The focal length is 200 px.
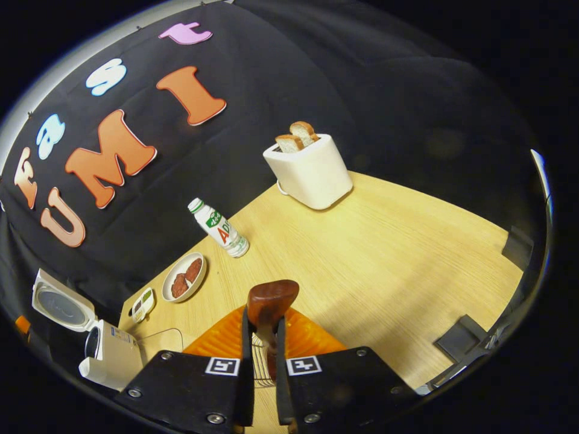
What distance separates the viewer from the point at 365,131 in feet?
2.30

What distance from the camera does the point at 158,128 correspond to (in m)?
0.46

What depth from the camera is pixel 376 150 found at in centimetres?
74.1

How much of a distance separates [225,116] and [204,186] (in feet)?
0.96

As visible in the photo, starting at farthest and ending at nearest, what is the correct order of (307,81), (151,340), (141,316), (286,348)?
(307,81) → (141,316) → (151,340) → (286,348)

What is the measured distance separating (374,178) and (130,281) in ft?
3.57

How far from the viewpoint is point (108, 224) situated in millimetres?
492

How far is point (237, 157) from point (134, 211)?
44.1 centimetres

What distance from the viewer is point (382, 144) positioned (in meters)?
0.69

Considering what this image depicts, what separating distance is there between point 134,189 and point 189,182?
8.24 inches

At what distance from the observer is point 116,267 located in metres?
0.57

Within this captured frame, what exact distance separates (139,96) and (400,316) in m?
0.90

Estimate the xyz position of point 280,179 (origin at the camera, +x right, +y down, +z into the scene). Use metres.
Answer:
(-0.021, -0.110, 0.488)

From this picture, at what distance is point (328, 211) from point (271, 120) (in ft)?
1.49

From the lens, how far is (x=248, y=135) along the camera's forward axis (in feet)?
2.01

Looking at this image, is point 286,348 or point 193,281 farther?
point 193,281

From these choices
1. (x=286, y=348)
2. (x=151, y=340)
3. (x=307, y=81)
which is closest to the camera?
(x=286, y=348)

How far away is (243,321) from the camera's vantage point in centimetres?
10.5

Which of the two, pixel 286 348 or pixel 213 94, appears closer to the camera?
pixel 286 348

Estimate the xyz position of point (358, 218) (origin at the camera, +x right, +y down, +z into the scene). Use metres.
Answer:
(0.137, 0.003, 0.364)

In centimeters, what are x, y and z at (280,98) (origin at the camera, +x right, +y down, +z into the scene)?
(-1.5, -50.3, 59.6)

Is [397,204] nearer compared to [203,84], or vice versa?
[397,204]

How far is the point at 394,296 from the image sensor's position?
0.699 ft
